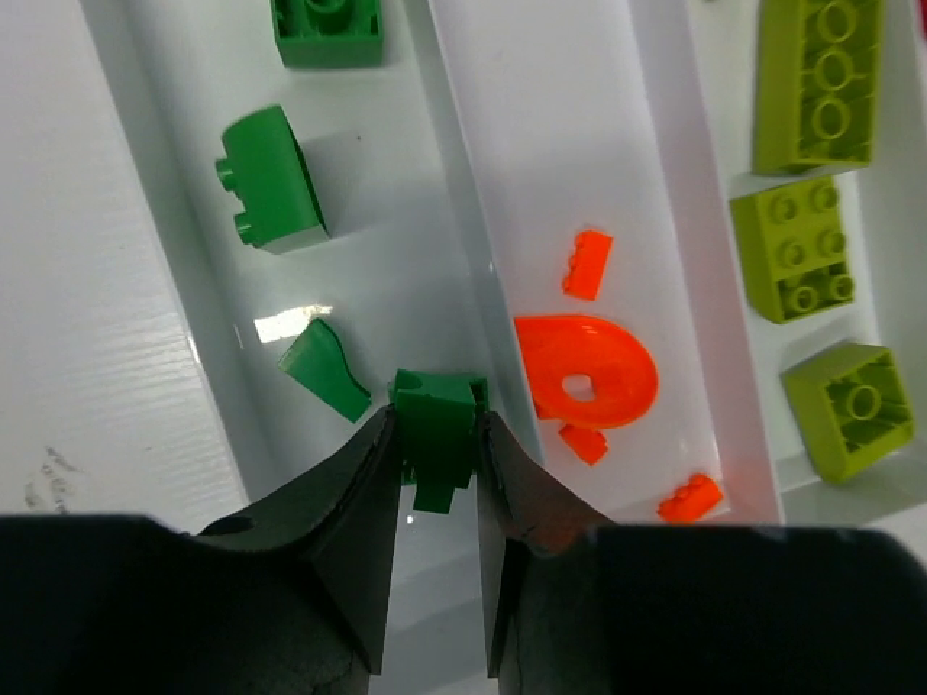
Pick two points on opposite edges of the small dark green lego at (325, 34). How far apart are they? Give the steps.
Actual size: about 3.1 cm
Endpoints: (275, 34), (381, 34)
Apparent size = 381 - 275 = 106 px
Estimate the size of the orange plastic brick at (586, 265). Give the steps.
Actual size: about 2.4 cm
Endpoints: (577, 298), (597, 231)
Apparent size = sqrt((597 - 577)^2 + (298 - 231)^2) = 70 px
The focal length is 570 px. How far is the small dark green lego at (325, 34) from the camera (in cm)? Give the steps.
Distance = focal length * actual size / apparent size = 570 * 3.1 / 106 = 16.7 cm
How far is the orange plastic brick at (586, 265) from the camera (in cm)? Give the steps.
Distance = focal length * actual size / apparent size = 570 * 2.4 / 70 = 19.5 cm
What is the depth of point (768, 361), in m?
0.223
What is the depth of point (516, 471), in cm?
9.8
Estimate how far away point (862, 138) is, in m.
0.197
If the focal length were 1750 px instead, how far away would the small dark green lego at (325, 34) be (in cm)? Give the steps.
Distance = focal length * actual size / apparent size = 1750 * 3.1 / 106 = 51.2 cm
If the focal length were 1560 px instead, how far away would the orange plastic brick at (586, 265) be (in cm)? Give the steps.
Distance = focal length * actual size / apparent size = 1560 * 2.4 / 70 = 53.5 cm
